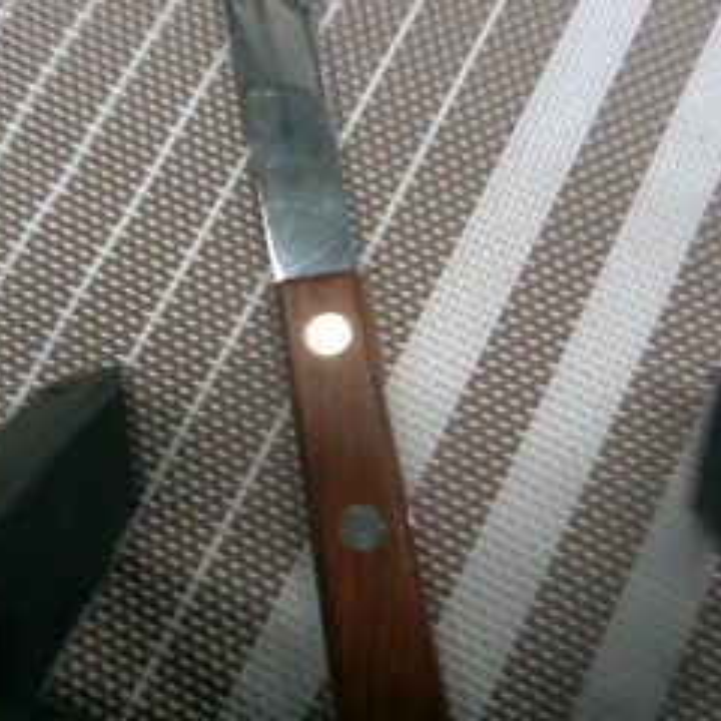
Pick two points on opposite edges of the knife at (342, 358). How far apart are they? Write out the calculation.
True size ~ 1.2 cm
Edges: (288, 369), (377, 352)
Size in pixels = sqrt((377 - 288)**2 + (369 - 352)**2) = 91 px
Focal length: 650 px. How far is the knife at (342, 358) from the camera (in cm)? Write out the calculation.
Depth = focal length * true size / size in pixels = 650 * 1.2 / 91 = 8.6 cm
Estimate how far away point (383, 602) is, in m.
0.08
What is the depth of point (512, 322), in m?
0.10
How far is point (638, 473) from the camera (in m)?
0.10
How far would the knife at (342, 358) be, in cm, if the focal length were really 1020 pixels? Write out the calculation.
Depth = focal length * true size / size in pixels = 1020 * 1.2 / 91 = 13.5 cm
